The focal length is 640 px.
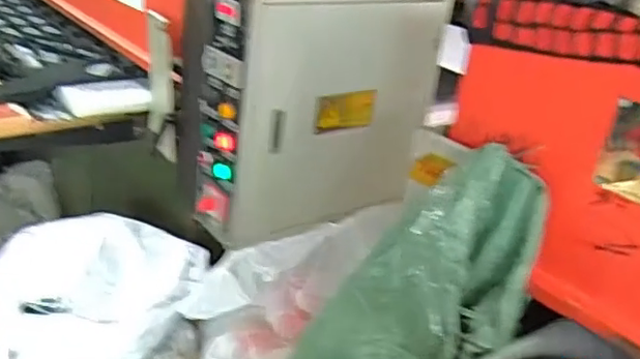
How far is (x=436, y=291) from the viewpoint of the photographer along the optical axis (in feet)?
2.460

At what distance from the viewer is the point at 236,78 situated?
3.519ft

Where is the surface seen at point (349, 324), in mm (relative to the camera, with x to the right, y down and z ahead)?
(36, 175, 781)

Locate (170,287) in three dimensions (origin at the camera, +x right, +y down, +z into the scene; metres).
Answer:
(-0.306, 0.220, 1.304)

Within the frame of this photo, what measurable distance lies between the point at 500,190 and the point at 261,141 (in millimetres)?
506

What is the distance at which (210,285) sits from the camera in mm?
1292

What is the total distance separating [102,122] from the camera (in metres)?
1.404

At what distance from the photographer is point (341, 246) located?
4.246ft

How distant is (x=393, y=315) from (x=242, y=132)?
0.491 m

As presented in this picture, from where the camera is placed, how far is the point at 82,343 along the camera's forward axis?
1.316m

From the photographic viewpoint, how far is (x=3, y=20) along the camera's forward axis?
186.7 cm

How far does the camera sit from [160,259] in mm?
1325

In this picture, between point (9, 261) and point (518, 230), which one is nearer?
point (518, 230)

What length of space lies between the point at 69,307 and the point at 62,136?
0.453 meters

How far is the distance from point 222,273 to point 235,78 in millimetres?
435

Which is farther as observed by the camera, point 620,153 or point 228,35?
point 228,35

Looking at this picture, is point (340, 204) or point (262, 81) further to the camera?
point (340, 204)

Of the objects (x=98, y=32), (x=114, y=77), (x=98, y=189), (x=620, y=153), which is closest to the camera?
(x=620, y=153)

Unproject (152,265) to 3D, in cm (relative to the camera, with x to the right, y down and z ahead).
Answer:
(-34.5, 17.7, 131.2)

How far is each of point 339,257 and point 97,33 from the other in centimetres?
99.5

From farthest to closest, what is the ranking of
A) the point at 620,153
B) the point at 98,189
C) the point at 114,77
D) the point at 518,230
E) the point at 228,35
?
1. the point at 98,189
2. the point at 114,77
3. the point at 228,35
4. the point at 518,230
5. the point at 620,153

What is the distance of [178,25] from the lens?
1.248 meters

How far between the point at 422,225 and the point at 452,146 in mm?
114
